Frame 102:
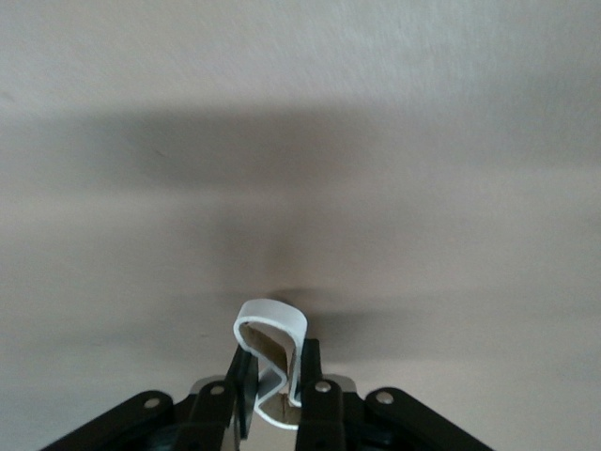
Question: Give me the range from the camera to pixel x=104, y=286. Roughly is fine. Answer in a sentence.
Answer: Pixel x=104, y=286 is at a depth of 161 millimetres.

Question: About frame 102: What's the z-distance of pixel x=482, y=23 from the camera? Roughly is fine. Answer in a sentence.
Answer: Pixel x=482, y=23 appears at a camera distance of 119 millimetres.

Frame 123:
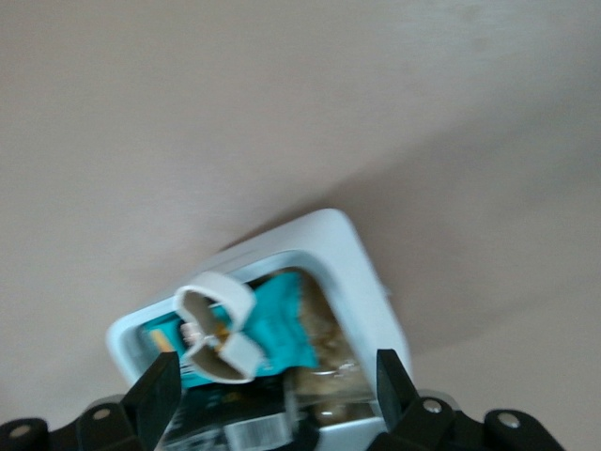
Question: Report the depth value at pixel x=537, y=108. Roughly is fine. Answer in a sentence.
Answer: Pixel x=537, y=108 appears at a camera distance of 239 millimetres.

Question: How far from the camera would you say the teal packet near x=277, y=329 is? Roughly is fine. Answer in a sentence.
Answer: Looking through the camera, the teal packet near x=277, y=329 is about 206 millimetres away.

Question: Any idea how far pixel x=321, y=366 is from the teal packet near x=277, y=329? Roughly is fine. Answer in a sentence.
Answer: The real-world distance between pixel x=321, y=366 and the teal packet near x=277, y=329 is approximately 38 millimetres.

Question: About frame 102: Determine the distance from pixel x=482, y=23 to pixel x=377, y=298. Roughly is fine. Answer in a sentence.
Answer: The distance of pixel x=482, y=23 from pixel x=377, y=298 is about 110 millimetres.

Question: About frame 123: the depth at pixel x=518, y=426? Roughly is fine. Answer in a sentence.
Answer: The z-distance from the camera to pixel x=518, y=426 is 94 millimetres.

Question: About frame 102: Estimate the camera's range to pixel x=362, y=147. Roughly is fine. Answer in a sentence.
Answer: The distance from the camera to pixel x=362, y=147 is 136 millimetres.

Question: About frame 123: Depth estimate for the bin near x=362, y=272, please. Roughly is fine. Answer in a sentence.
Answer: Relative to the camera, the bin near x=362, y=272 sits at a depth of 248 millimetres.

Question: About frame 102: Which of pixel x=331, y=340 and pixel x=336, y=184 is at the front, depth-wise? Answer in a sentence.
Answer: Between pixel x=331, y=340 and pixel x=336, y=184, the lens is nearest to pixel x=336, y=184.

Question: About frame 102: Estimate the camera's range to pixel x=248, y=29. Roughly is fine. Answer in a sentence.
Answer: The distance from the camera to pixel x=248, y=29 is 122 millimetres.

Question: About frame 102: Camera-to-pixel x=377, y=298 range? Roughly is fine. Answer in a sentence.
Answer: The range from the camera to pixel x=377, y=298 is 160 millimetres.

